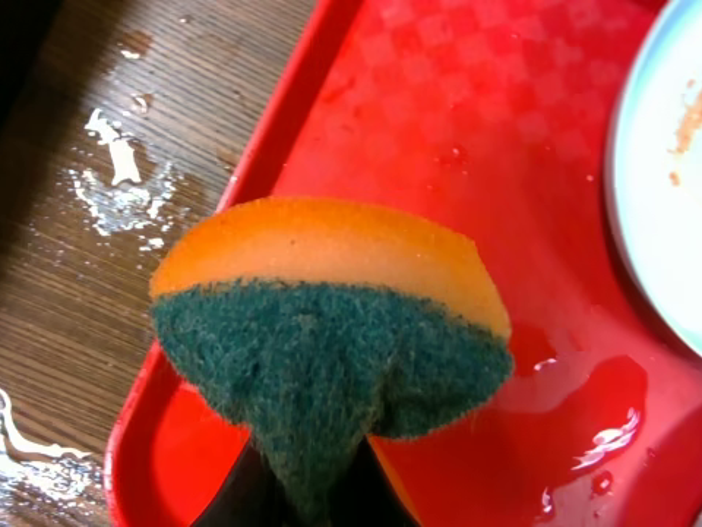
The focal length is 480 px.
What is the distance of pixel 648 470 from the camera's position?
206 mm

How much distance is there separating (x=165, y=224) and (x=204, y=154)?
0.032 m

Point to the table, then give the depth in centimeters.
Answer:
[62,338], 17.8 centimeters

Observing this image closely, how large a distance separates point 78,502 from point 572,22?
0.919 ft

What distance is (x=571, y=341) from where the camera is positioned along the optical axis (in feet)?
0.664

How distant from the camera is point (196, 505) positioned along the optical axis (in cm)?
18.4

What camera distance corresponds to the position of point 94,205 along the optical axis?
18.0cm

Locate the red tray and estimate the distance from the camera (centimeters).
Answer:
(458, 117), 19.7 centimeters

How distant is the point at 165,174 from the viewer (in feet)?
0.604

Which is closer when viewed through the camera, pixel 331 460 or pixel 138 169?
pixel 331 460

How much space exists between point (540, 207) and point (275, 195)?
4.26 inches

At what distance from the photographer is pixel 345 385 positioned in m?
0.069

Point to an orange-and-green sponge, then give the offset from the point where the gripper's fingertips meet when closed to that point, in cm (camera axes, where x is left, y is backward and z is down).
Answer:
[332, 315], offset (-0.6, 2.6, -2.6)

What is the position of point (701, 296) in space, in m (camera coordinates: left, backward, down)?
(-0.141, -0.203, 0.013)

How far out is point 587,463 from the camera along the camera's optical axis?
0.203 m

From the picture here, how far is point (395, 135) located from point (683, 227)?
0.123 m

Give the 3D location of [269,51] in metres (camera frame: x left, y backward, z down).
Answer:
(0.033, -0.191, -0.086)

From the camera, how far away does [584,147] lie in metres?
0.203

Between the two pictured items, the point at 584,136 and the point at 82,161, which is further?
the point at 584,136

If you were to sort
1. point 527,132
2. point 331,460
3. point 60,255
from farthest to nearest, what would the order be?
point 527,132 → point 60,255 → point 331,460
